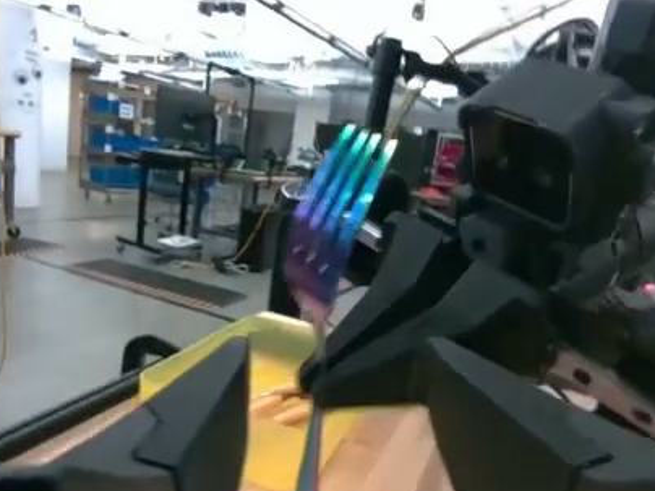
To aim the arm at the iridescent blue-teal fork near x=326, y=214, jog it 0.0 inches left and 0.8 inches up.
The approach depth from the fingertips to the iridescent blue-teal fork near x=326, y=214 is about 1.7 inches.
